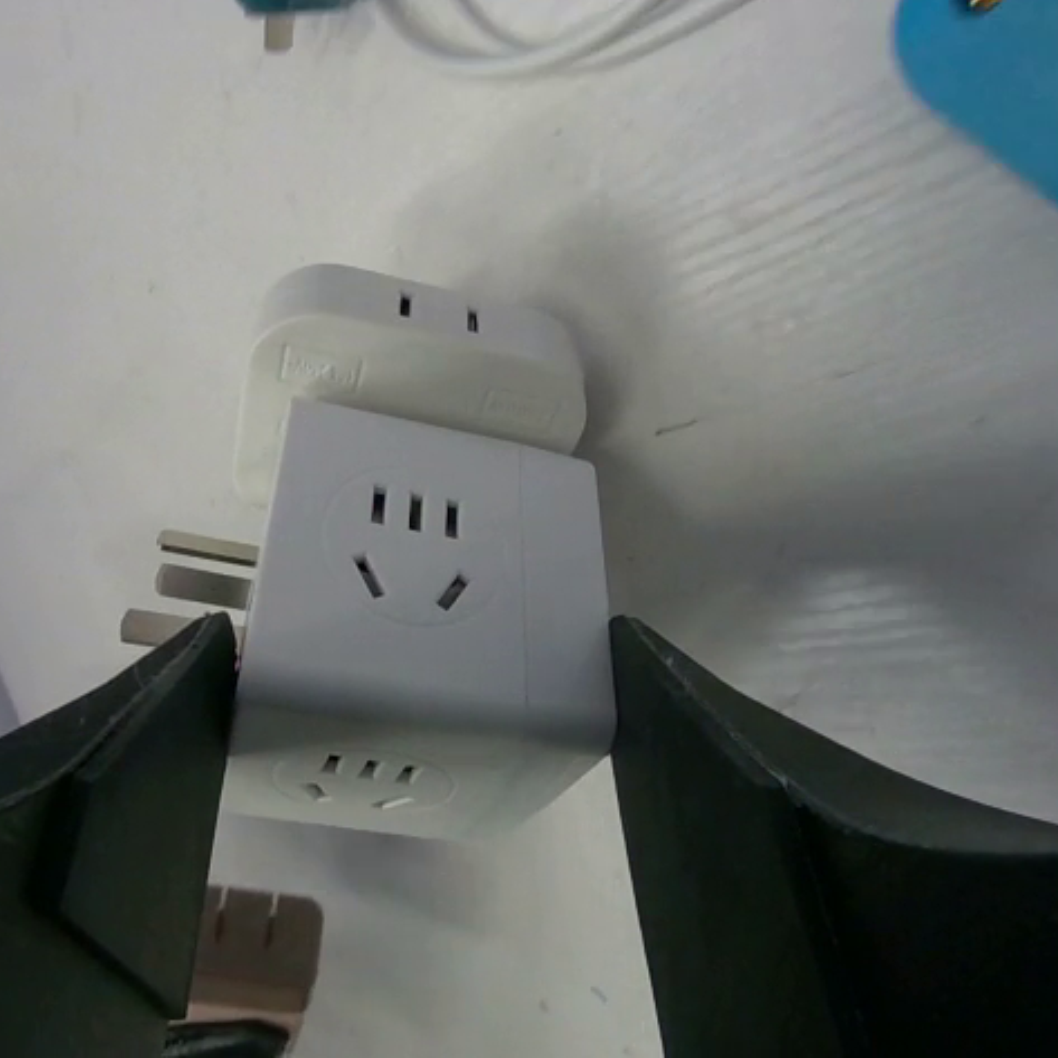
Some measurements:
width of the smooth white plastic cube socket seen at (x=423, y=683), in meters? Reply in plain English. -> I'd put it at 0.055 metres.
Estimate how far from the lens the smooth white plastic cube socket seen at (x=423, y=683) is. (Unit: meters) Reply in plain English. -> Roughly 0.126 metres.
